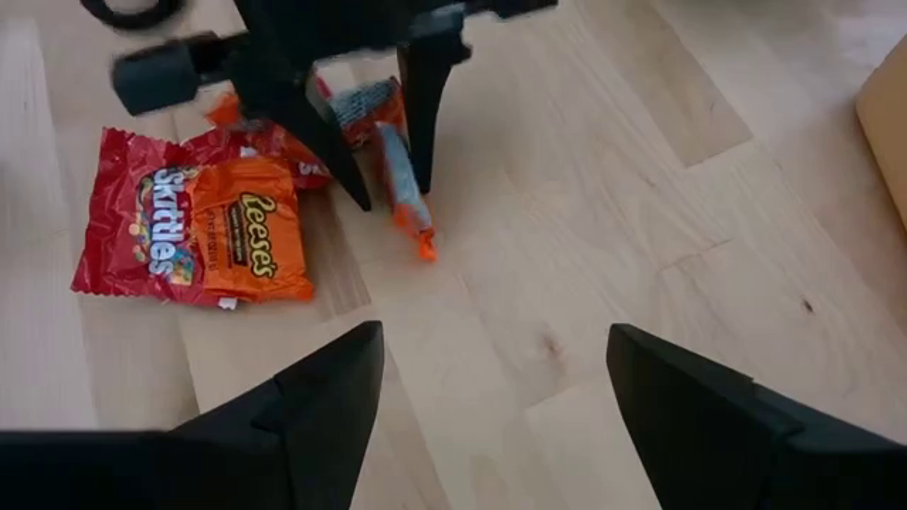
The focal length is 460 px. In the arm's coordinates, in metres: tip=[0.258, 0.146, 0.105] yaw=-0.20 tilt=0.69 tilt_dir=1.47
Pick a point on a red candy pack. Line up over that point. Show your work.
Red candy pack: pixel (139, 259)
Spot straight below the gripper: (499, 374)
Offset right in the image ≈ -0.171 m
Offset up in the image ≈ 0.050 m
Image right, in the arm's axes = (cos(yaw), sin(yaw)) = (cos(-0.20), sin(-0.20)) = (0.980, -0.199)
Image up, in the arm's axes = (-sin(yaw), cos(yaw)) = (0.199, 0.980)
Move = offset right × image right + offset up × image up = -0.171 × (0.980, -0.199) + 0.050 × (0.199, 0.980) = (-0.158, 0.083) m
Goal = tip + move = (0.258, 0.146) + (-0.158, 0.083) = (0.100, 0.229) m
Length of the move = √((-0.158)² + 0.083²) = 0.178 m
Lined up to begin with (within 0.02 m)? 0.178 ≥ 0.02, so no
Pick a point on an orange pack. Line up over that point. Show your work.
Orange pack: pixel (247, 233)
Spot straight below the gripper: (499, 374)
Offset right in the image ≈ -0.121 m
Offset up in the image ≈ 0.065 m
Image right, in the arm's axes = (cos(yaw), sin(yaw)) = (cos(-0.20), sin(-0.20)) = (0.980, -0.199)
Image up, in the arm's axes = (-sin(yaw), cos(yaw)) = (0.199, 0.980)
Move = offset right × image right + offset up × image up = -0.121 × (0.980, -0.199) + 0.065 × (0.199, 0.980) = (-0.106, 0.088) m
Goal = tip + move = (0.258, 0.146) + (-0.106, 0.088) = (0.152, 0.234) m
Length of the move = √((-0.106)² + 0.088²) = 0.138 m
Lined up to begin with (within 0.02 m)? 0.138 ≥ 0.02, so no
